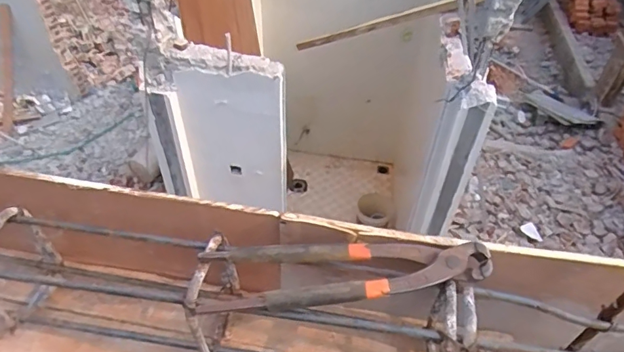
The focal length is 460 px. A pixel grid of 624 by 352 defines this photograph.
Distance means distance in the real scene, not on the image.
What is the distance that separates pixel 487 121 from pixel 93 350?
185.2 cm

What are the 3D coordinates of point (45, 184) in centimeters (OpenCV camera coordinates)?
(-23.7, 0.7, 41.0)

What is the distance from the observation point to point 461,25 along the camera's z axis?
8.316 feet

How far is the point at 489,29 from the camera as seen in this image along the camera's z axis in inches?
67.41

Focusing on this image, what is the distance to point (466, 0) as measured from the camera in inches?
98.16

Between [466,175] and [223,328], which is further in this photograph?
[466,175]

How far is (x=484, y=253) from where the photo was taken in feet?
1.131

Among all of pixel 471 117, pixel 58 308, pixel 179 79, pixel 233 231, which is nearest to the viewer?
pixel 233 231

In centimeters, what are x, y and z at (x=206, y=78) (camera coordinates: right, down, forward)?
(-49.5, -45.5, 215.8)

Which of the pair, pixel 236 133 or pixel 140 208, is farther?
pixel 236 133

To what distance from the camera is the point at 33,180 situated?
408 millimetres

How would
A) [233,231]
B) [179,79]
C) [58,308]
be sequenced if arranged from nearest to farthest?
[233,231] < [58,308] < [179,79]

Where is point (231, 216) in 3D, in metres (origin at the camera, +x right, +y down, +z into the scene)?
(-0.070, 0.035, 0.405)

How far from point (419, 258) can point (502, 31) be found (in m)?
1.639

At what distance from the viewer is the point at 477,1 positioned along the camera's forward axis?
2.371m

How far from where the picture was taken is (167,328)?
44.8 centimetres

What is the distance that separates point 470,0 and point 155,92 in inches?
67.24

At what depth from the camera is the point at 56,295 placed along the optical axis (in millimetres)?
460

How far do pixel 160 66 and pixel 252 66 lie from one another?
0.428m

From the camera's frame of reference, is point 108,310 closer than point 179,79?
Yes

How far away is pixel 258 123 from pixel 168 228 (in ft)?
6.069

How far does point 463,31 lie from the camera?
2.502 metres

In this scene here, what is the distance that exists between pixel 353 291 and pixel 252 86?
1904mm
